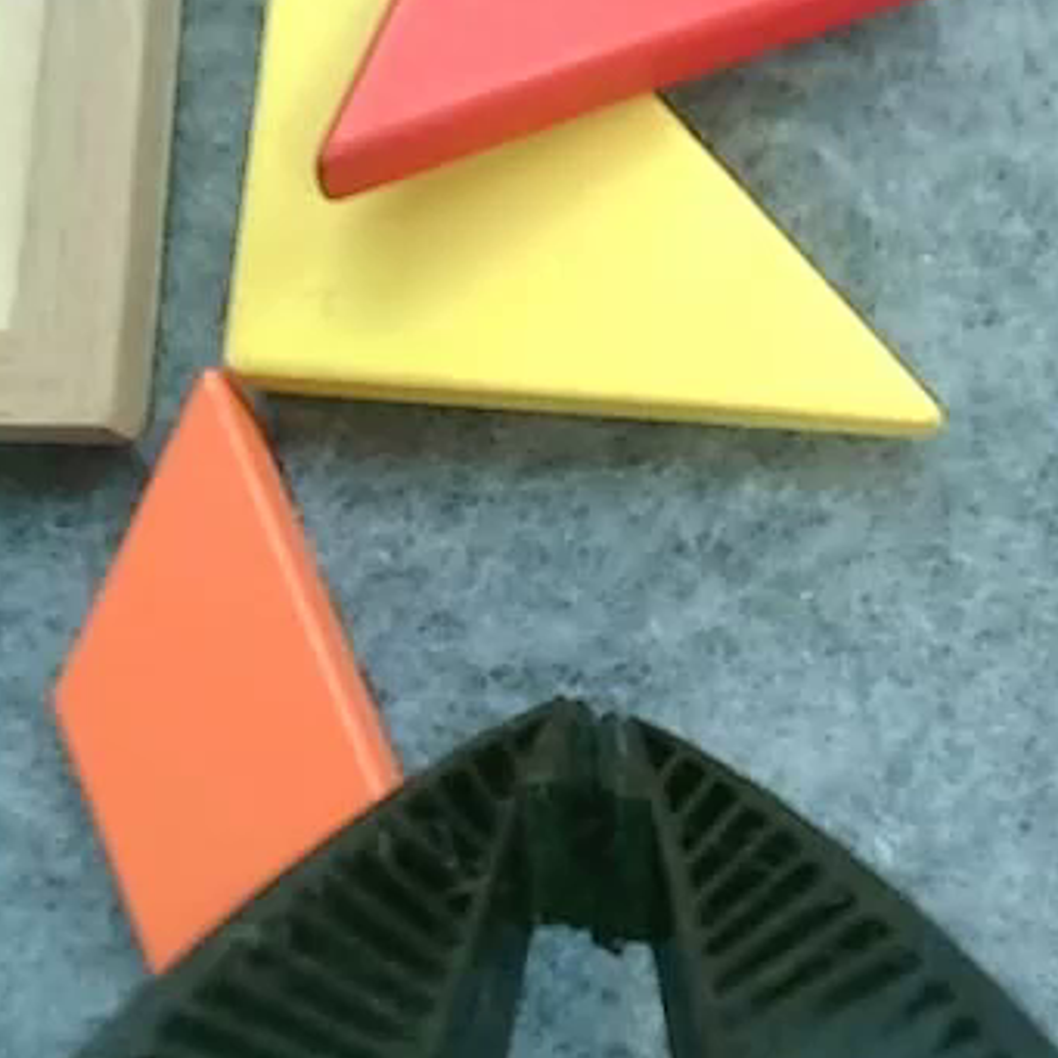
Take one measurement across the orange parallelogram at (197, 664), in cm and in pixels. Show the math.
Actual span ≈ 2.8 cm
Opposite edges: (56, 722), (332, 609)
Span in the image = √((332 − 56)² + (722 − 609)²) = 298 px
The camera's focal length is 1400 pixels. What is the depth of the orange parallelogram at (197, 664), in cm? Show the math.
Depth = focal length × actual span ÷ span in the image = 1400 × 2.8 ÷ 298 = 13.2 cm
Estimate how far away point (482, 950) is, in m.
0.097
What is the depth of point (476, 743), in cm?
11.3
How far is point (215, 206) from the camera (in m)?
0.141
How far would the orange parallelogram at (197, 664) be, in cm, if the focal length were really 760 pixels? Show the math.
Depth = focal length × actual span ÷ span in the image = 760 × 2.8 ÷ 298 = 7.1 cm
